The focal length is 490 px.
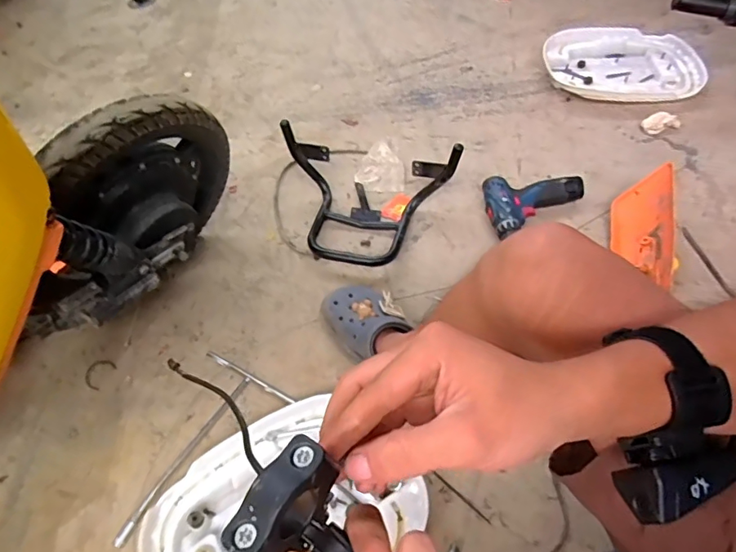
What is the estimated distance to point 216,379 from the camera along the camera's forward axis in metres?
0.784

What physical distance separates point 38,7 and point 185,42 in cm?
58.7

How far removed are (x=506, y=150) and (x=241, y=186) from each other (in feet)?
1.884

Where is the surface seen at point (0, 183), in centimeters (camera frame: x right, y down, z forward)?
(-28.2, -7.1, 37.8)

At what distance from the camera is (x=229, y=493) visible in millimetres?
681

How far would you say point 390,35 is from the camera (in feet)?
4.397

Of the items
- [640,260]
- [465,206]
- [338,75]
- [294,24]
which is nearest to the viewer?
[640,260]

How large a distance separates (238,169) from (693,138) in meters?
0.992

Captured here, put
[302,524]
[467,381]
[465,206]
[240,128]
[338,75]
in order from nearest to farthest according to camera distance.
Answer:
[302,524] < [467,381] < [465,206] < [240,128] < [338,75]

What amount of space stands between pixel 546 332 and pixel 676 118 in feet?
3.275

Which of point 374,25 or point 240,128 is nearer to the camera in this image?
point 240,128

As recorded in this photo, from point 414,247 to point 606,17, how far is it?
3.363 feet

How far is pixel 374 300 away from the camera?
79.0 cm

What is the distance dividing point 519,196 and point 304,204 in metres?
0.421

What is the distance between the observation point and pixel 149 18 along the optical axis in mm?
1470

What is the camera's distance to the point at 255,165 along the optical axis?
107.5 centimetres

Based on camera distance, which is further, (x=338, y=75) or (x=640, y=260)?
(x=338, y=75)

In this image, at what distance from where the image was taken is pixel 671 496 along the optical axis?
10.50 inches

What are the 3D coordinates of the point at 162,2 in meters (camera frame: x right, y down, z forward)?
(-0.629, -0.838, 1.513)

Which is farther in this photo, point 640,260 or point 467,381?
point 640,260

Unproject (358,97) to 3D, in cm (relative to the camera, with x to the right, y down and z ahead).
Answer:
(-2.4, -44.1, 122.0)

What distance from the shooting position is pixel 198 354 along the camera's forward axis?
32.19 inches

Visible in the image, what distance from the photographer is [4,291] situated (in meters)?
0.476
